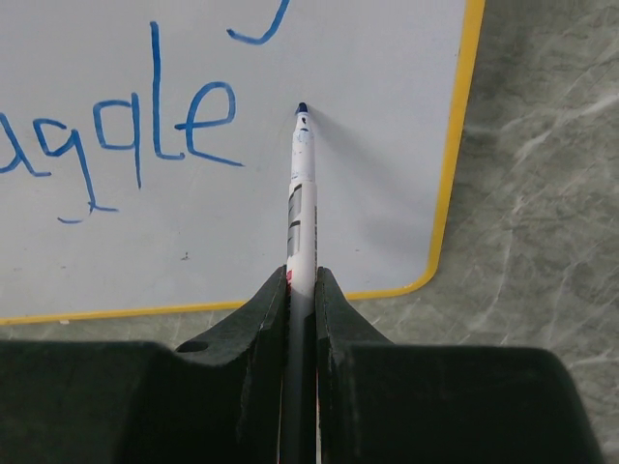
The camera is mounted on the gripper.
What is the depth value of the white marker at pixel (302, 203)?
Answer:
12.8 centimetres
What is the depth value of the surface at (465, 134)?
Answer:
21.1 centimetres
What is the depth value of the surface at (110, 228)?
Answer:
19.0 centimetres
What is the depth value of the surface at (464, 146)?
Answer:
21.3 centimetres
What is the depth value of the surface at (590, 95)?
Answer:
19.5 centimetres
